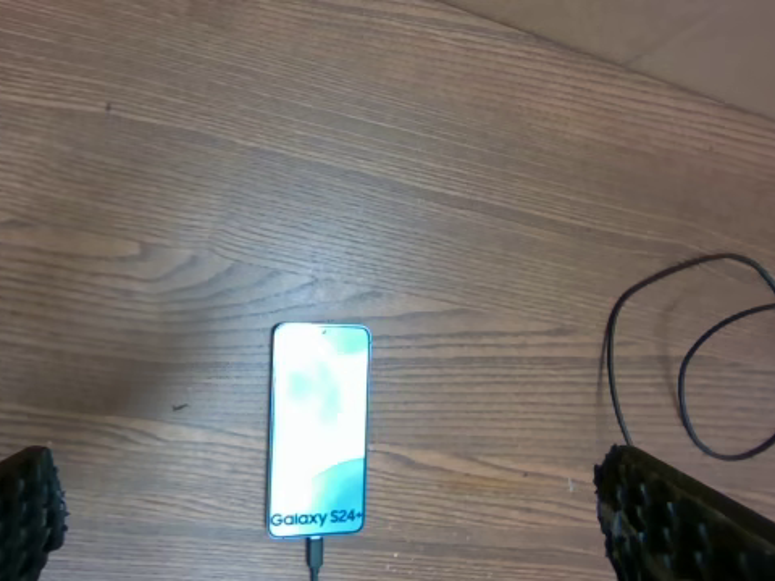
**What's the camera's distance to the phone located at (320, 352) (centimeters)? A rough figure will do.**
39 centimeters from the camera.

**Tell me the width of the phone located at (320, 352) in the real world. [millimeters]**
About 74 millimeters.

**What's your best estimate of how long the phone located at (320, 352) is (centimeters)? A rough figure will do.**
My estimate is 16 centimeters.

